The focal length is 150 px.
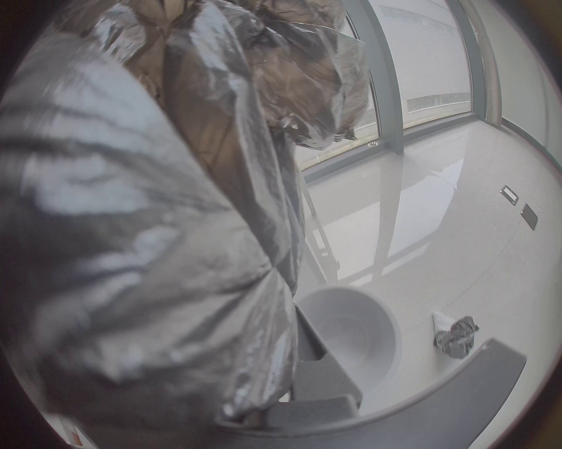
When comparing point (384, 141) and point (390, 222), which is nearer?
point (390, 222)

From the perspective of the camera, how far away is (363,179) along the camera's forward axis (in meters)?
0.77

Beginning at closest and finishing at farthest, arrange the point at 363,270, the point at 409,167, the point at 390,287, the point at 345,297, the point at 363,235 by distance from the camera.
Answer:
the point at 345,297
the point at 390,287
the point at 363,270
the point at 363,235
the point at 409,167

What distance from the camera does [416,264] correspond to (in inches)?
15.74

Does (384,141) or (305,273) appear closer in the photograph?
(305,273)

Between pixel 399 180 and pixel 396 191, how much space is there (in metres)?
0.09

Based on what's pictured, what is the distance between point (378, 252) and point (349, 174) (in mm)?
535

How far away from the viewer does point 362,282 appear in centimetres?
45.9

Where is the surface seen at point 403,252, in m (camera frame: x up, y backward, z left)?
(-0.102, -0.447, -0.443)

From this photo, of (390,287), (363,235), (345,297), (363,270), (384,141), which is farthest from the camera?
(384,141)

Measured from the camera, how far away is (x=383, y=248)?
0.50 metres

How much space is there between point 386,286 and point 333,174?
0.72 m

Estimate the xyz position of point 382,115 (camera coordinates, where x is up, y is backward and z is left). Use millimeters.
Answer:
(683, -714, -639)

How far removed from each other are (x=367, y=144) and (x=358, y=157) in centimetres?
13.3

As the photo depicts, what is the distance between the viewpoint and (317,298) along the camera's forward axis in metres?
0.28

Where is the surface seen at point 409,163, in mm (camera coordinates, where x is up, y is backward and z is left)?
(362, -689, -764)

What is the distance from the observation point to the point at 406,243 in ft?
1.51

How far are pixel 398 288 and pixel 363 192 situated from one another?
1.629 ft

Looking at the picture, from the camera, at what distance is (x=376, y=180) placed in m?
0.72

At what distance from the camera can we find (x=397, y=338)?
0.17m

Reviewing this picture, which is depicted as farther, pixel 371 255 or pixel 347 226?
pixel 347 226

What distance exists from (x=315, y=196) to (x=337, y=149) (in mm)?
390

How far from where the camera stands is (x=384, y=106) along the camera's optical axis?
0.65 m
